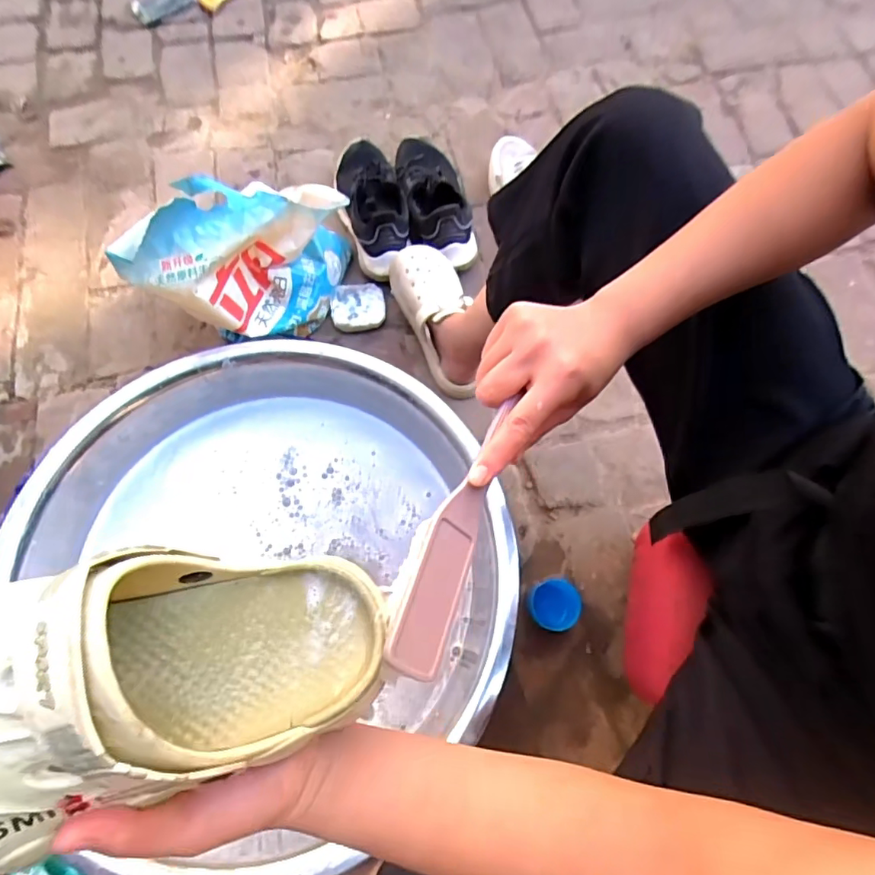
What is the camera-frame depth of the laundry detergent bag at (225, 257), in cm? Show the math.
Edges: (107, 258), (340, 278)
True size parallel to the image plane ~ 34.6 cm
Size in the image = sqrt((340 - 107)**2 + (278 - 258)**2) = 234 px
Focal length ~ 530 px
Distance = focal length * true size / size in the image = 530 * 34.6 / 234 = 78.4 cm
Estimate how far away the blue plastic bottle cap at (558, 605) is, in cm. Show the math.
Edges: (555, 577), (555, 633)
True size parallel to the image plane ~ 7.6 cm
Size in the image = 633 - 577 = 56 px
Distance = focal length * true size / size in the image = 530 * 7.6 / 56 = 71.9 cm
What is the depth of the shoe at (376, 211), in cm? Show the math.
Edges: (341, 154), (388, 279)
True size parallel to the image plane ~ 24.1 cm
Size in the image = sqrt((388 - 341)**2 + (279 - 154)**2) = 134 px
Distance = focal length * true size / size in the image = 530 * 24.1 / 134 = 95.3 cm
